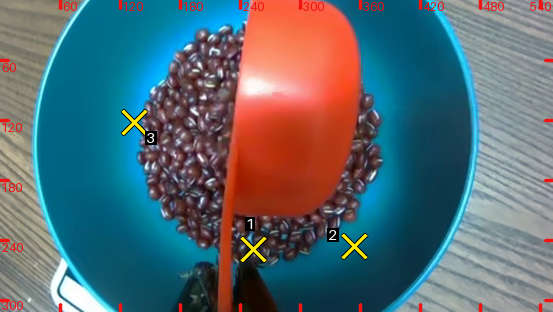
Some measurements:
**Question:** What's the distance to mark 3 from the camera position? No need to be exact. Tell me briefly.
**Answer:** 0.20 meters, roughly.

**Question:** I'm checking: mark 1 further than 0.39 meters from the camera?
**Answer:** no

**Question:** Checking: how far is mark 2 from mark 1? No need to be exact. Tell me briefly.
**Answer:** About 0.05 meters.

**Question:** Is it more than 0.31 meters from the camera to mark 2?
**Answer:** no

